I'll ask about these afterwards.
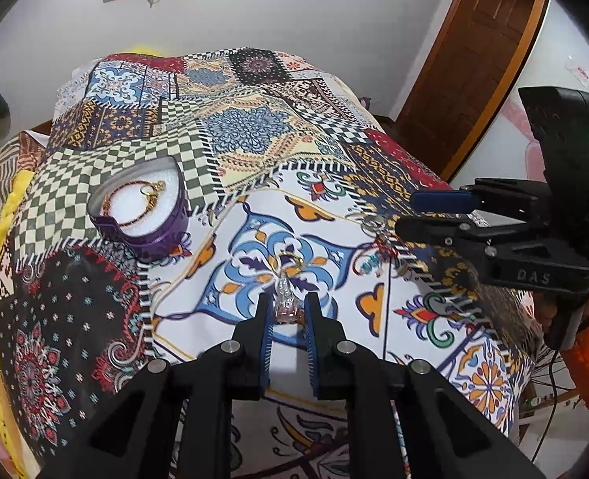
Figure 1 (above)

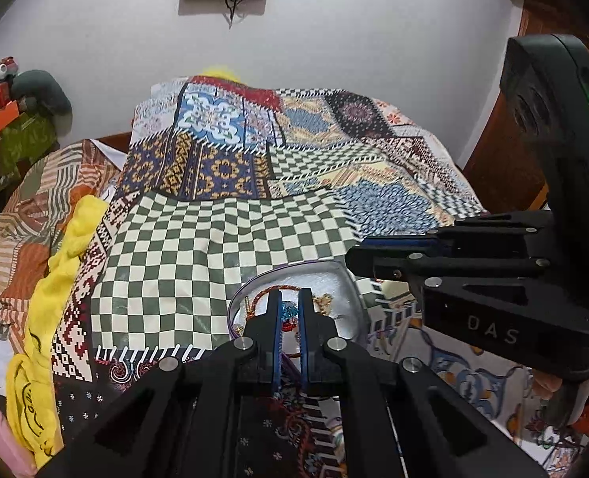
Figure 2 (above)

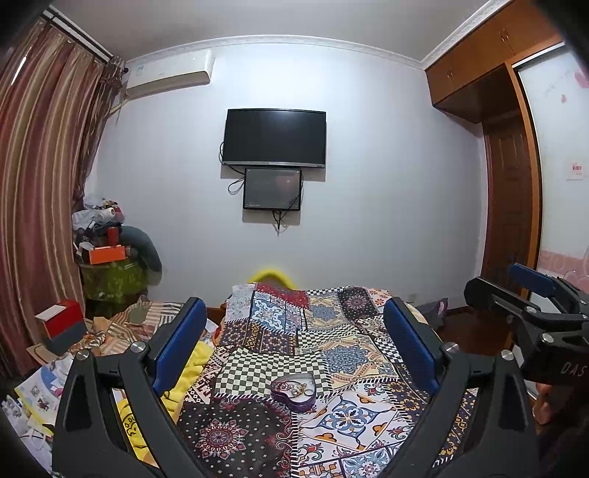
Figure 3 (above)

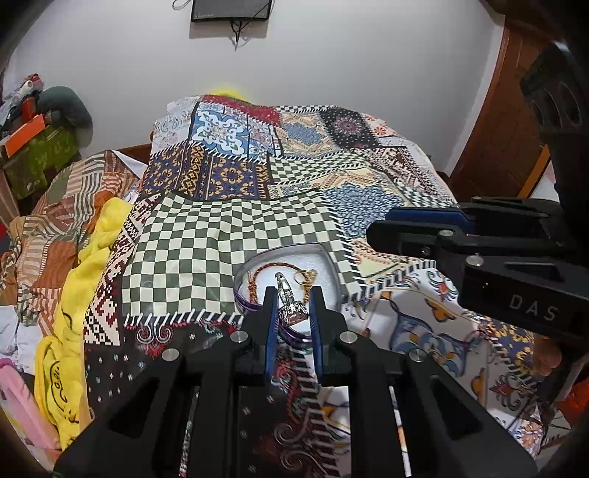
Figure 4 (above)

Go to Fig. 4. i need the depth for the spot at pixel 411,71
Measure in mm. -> ~1078 millimetres.
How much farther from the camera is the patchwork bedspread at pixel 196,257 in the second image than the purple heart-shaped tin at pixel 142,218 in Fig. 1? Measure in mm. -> 30 millimetres.
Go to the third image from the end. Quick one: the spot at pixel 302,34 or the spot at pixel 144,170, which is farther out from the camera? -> The spot at pixel 302,34.
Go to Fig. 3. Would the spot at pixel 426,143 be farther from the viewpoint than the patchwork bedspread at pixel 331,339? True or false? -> True.
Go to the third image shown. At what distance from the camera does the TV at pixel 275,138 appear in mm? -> ~1465 millimetres.
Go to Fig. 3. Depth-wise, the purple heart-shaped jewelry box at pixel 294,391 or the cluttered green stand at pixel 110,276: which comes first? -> The purple heart-shaped jewelry box.
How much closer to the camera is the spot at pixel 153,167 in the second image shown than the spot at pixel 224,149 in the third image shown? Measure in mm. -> 1155 millimetres.
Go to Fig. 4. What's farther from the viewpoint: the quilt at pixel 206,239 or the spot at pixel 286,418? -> The quilt at pixel 206,239.
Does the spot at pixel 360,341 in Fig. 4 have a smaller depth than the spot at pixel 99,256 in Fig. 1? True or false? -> True.
